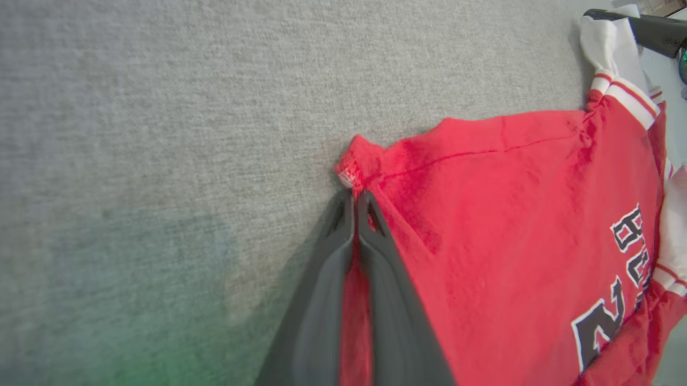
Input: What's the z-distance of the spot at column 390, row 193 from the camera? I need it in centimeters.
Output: 10.4 centimeters
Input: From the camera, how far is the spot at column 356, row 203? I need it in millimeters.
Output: 93 millimeters
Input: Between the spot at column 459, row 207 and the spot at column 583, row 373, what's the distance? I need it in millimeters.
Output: 133 millimeters
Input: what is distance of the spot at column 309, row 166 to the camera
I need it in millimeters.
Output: 92 millimeters
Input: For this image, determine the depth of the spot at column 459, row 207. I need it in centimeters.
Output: 11.5 centimeters
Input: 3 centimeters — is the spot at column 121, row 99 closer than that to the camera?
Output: no
